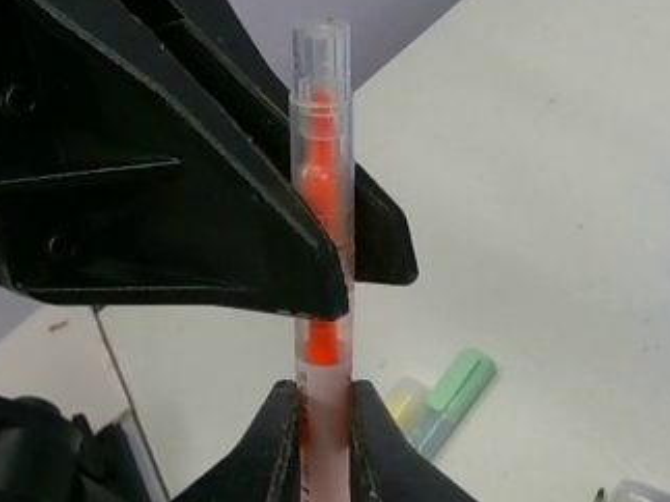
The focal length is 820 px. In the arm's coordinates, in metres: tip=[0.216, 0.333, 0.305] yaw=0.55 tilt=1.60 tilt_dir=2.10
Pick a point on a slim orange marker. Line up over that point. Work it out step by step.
Slim orange marker: at (320, 100)
Where the gripper would land: (326, 382)
Error right in the image ~ 0.026 m
Error up in the image ~ 0.010 m
Image right, in the arm's axes = (cos(yaw), sin(yaw)) = (cos(0.55), sin(0.55)) = (0.853, 0.523)
Image up, in the arm's axes = (-sin(yaw), cos(yaw)) = (-0.523, 0.853)
Move = error right * image right + error up * image up = 0.026 * (0.853, 0.523) + 0.010 * (-0.523, 0.853) = (0.017, 0.022) m
Goal = tip + move = (0.216, 0.333) + (0.017, 0.022) = (0.233, 0.355) m
Distance to move = sqrt(0.017**2 + 0.022**2) = 0.028 m
Lined up before the move (within 0.02 m)? 0.028 >= 0.02, so no
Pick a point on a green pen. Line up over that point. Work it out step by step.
Green pen: at (457, 391)
Where the gripper would land: (326, 382)
Error right in the image ~ -0.072 m (measured parallel to the ground, though from here the point appears right of the landing spot)
Error up in the image ~ 0.184 m
Image right, in the arm's axes = (cos(yaw), sin(yaw)) = (cos(0.55), sin(0.55)) = (0.853, 0.523)
Image up, in the arm's axes = (-sin(yaw), cos(yaw)) = (-0.523, 0.853)
Move = error right * image right + error up * image up = -0.072 * (0.853, 0.523) + 0.184 * (-0.523, 0.853) = (-0.158, 0.119) m
Goal = tip + move = (0.216, 0.333) + (-0.158, 0.119) = (0.058, 0.452) m
Distance to move = sqrt((-0.158)**2 + 0.119**2) = 0.198 m
Lined up before the move (within 0.02 m)? 0.198 >= 0.02, so no
